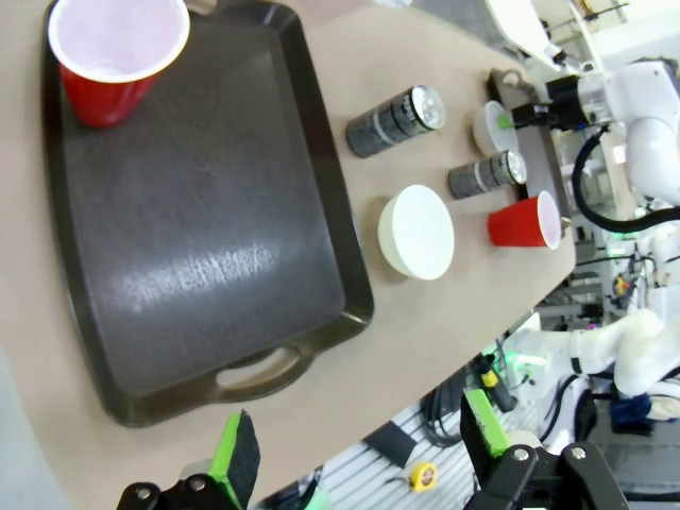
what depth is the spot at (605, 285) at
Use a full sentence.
In camera coordinates, the spot at (605, 285) has a depth of 74.0 inches.
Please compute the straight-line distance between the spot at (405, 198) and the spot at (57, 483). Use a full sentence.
A string stretched from the spot at (405, 198) to the spot at (57, 483) would measure 18.2 inches.
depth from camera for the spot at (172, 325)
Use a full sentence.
The depth of the spot at (172, 325) is 12.4 inches.
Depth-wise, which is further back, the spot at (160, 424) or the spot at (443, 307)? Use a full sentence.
Of the spot at (160, 424) and the spot at (443, 307), the more distant from the viewpoint is the spot at (443, 307).
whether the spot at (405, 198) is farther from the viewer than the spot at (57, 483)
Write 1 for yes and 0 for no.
1
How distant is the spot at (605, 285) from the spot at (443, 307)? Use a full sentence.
A straight line from the spot at (443, 307) to the spot at (605, 285) would be 78.5 inches long.
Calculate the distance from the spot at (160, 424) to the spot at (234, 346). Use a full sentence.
The Euclidean distance from the spot at (160, 424) to the spot at (234, 346) measures 4.0 inches.
